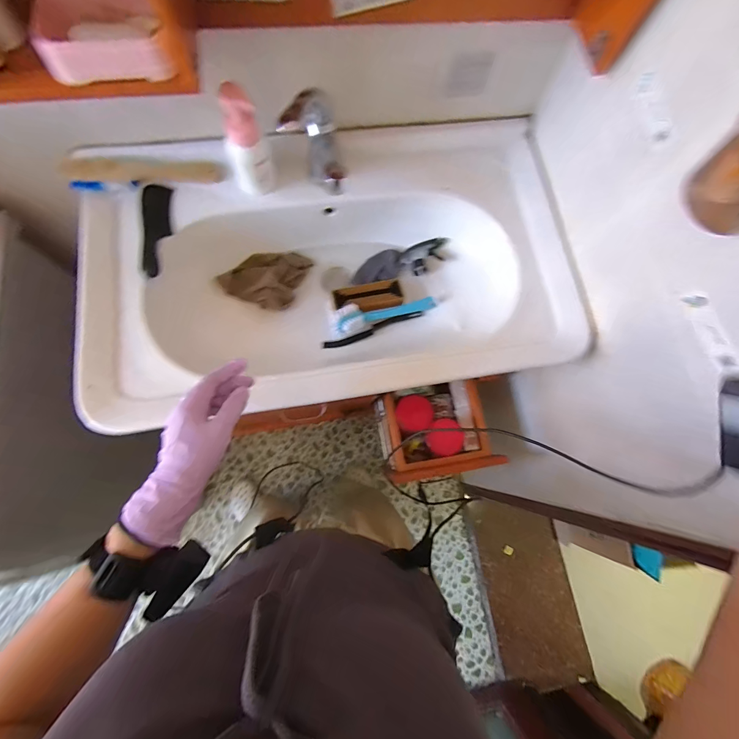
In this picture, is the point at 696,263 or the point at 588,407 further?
the point at 588,407

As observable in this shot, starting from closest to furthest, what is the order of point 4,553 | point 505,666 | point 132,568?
point 132,568 → point 4,553 → point 505,666

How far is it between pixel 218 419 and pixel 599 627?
160.6 cm

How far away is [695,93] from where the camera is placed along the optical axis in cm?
38.5

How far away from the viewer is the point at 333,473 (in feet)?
4.412

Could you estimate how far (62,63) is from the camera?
37.6cm

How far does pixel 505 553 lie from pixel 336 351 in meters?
1.110

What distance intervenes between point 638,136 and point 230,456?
140.0 centimetres

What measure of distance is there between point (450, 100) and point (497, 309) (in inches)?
14.98

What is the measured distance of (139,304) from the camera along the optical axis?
1.823ft

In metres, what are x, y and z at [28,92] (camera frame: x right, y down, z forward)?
(-0.402, -0.326, 0.402)

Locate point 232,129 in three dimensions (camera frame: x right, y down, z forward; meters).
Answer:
(-0.205, -0.358, 0.510)

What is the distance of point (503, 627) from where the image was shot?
1218 millimetres

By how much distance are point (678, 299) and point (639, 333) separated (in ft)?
0.260

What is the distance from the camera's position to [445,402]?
0.810m

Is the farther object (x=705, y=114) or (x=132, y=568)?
(x=705, y=114)

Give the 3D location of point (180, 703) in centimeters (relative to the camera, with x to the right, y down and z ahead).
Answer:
(-9.7, 17.1, 17.5)

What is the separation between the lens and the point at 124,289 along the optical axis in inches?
21.83

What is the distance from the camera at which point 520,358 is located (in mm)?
566

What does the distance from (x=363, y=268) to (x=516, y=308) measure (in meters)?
0.310

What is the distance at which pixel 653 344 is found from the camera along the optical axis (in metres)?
0.484

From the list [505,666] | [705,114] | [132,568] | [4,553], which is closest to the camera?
[132,568]

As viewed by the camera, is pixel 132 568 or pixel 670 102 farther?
pixel 670 102
